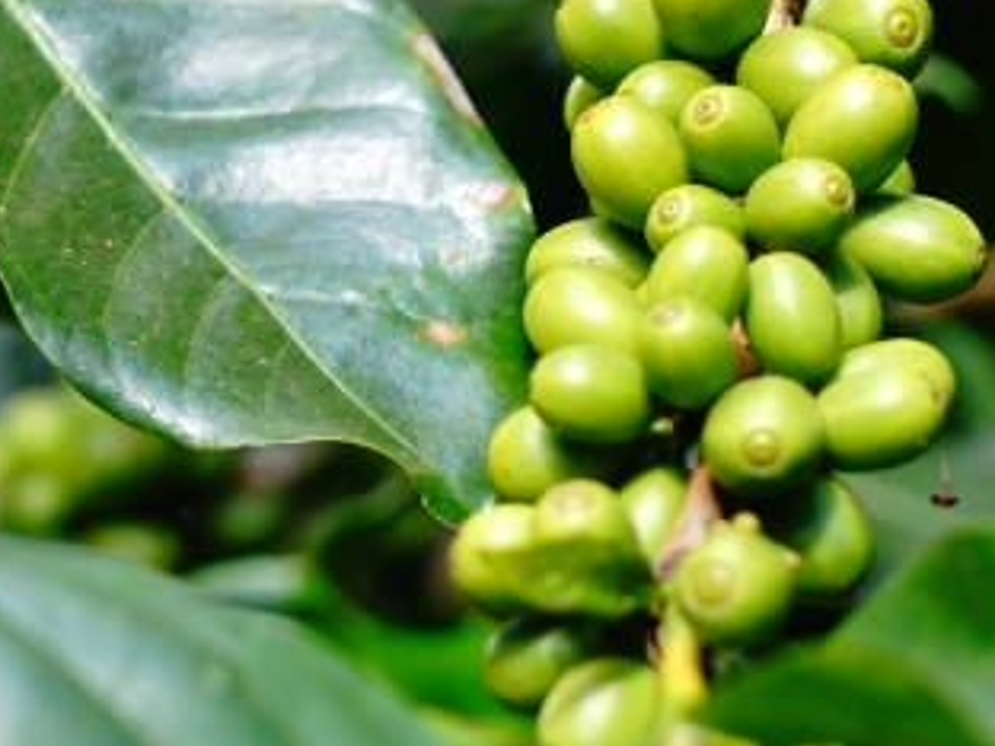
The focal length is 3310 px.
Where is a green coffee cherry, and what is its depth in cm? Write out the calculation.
Position in the image: (916, 247)
Opposite edges: (849, 231), (983, 266)
Size in pixels = √((983 − 849)² + (266 − 231)²) = 138 px
Real size ≈ 1.4 cm
Distance = focal length × real size ÷ size in pixels = 3310 × 1.4 ÷ 138 = 33.6 cm
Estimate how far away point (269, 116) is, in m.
0.379
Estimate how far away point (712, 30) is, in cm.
33.9
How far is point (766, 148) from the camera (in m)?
0.333
